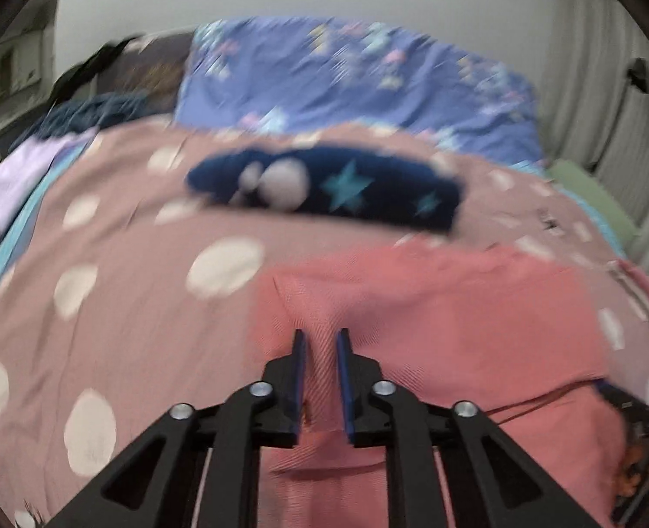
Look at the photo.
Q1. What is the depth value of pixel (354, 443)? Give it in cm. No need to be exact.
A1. 7

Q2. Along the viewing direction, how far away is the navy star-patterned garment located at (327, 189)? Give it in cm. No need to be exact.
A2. 30

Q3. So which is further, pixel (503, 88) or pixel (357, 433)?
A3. pixel (503, 88)

